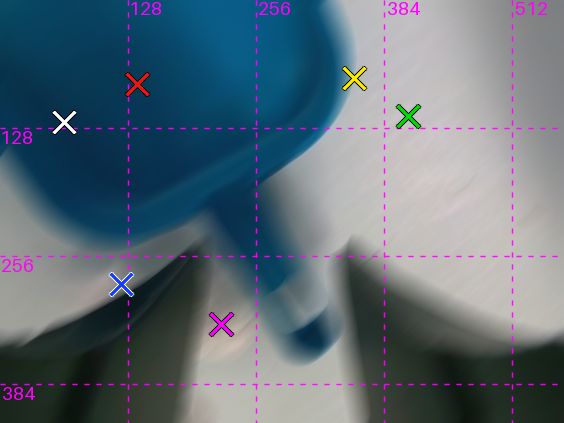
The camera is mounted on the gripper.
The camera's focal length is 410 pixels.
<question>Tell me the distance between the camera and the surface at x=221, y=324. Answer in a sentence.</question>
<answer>It's roughly 172 millimeters from the lens.</answer>
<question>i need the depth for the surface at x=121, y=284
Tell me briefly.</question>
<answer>Around 165 millimeters.</answer>
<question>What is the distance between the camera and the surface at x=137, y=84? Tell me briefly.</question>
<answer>Somewhere near 142 millimeters.</answer>
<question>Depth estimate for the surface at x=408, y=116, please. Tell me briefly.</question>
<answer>153 millimeters, roughly.</answer>
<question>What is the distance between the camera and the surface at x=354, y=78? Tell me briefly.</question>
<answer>Approximately 148 millimeters.</answer>
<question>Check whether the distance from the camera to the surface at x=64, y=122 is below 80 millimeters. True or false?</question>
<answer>False</answer>
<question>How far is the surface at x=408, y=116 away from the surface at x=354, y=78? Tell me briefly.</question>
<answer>approx 25 millimeters</answer>
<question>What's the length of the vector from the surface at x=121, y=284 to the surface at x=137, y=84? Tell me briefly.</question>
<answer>Around 80 millimeters.</answer>
